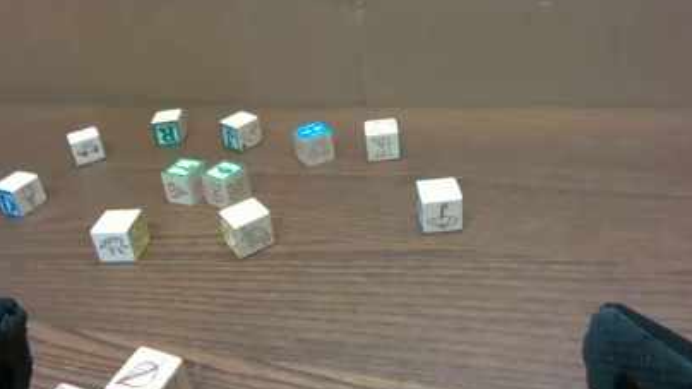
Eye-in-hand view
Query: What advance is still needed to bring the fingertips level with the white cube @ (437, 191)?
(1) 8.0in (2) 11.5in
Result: (2)
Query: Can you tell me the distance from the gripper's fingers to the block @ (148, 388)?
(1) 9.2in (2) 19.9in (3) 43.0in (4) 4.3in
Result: (1)
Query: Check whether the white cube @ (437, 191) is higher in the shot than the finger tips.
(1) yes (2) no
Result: (1)
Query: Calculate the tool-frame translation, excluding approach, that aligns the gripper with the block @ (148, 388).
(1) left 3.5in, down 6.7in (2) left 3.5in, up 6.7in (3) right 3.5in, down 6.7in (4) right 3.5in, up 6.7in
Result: (1)
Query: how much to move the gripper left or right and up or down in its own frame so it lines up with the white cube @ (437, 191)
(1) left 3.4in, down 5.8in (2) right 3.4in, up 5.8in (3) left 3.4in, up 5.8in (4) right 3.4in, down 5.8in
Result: (4)
